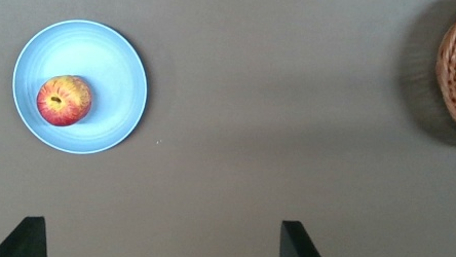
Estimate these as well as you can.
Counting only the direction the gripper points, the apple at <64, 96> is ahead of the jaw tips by 385mm.
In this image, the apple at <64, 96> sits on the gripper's left.
